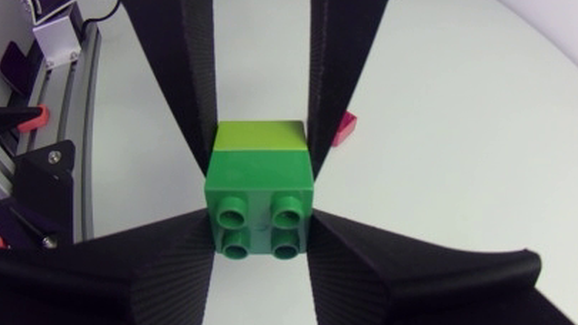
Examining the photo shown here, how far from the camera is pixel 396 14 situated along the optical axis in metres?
0.494

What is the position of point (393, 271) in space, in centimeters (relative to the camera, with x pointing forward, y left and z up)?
(4.9, -1.7, -1.8)

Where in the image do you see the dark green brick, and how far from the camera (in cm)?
(260, 203), 9.4 cm

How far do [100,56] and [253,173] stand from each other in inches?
17.59

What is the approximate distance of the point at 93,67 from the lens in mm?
372

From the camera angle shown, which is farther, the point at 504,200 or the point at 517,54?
the point at 517,54

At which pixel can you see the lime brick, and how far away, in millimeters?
(261, 140), 109 millimeters

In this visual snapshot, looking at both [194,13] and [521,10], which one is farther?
[521,10]

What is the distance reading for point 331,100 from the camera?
3.81 inches

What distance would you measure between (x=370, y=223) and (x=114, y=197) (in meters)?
0.234

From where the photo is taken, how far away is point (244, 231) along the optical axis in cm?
10.0

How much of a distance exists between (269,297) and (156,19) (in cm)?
21.0

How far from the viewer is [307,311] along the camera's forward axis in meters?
0.227

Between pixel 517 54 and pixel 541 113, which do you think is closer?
pixel 541 113

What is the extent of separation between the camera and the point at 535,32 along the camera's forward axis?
52.5cm

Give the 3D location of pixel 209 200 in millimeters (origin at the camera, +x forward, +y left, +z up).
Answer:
(92, 23, -11)

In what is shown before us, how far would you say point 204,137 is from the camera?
0.342 feet

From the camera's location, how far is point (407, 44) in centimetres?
43.9

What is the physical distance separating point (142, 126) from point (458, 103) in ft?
1.245
